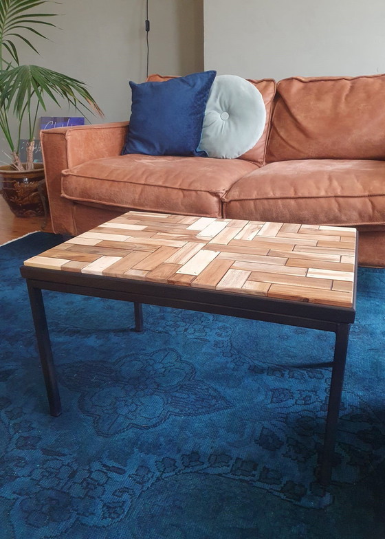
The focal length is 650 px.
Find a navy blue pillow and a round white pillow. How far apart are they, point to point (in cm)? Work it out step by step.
Navy blue pillow: at (168, 115), depth ≈ 299.9 cm
Round white pillow: at (232, 117), depth ≈ 302.9 cm
Difference across the image ≈ 29.6 cm
Depth difference = 302.9 − 299.9 = 3.0 cm
Total distance = √(difference across the image² + depth difference²) = √(29.6² + 3.0²) = 29.8 cm
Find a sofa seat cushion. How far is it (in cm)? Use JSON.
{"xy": [155, 183], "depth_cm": 264.5}
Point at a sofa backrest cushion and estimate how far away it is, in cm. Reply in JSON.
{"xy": [268, 102], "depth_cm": 306.5}
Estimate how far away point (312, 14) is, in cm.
318.4
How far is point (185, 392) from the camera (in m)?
2.06
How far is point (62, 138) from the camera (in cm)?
280.0
